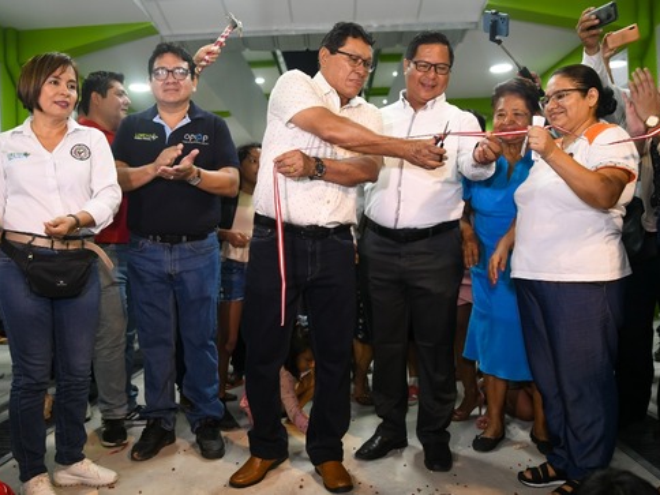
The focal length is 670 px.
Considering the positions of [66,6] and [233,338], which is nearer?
[233,338]

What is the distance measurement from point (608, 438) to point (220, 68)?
24.3 feet

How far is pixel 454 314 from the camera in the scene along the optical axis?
2.77 m

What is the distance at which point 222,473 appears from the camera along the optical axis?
2716 mm

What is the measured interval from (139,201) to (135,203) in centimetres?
3

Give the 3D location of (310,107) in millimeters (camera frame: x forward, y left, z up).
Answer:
(2394, 72, 502)

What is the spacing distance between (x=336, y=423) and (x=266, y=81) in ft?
31.4

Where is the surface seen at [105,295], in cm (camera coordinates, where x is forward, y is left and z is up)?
(308, 105, -22)

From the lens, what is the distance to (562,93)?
2.36 metres

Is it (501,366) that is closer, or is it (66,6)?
(501,366)

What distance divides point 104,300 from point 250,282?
930mm

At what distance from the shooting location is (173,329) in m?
2.96

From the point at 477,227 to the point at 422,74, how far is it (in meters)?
0.79

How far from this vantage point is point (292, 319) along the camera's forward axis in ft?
8.41

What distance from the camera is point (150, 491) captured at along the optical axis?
2.52 meters

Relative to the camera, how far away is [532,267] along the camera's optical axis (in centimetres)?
237

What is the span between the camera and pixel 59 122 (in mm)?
2425

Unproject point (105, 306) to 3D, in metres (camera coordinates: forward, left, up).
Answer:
(3.09, 1.05, -0.27)

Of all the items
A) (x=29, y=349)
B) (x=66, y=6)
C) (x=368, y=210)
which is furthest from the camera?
(x=66, y=6)

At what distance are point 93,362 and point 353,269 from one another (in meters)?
1.46

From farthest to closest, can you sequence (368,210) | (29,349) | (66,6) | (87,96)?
(66,6)
(87,96)
(368,210)
(29,349)

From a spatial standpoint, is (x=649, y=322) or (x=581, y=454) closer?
(x=581, y=454)

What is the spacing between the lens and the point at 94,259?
7.98 feet
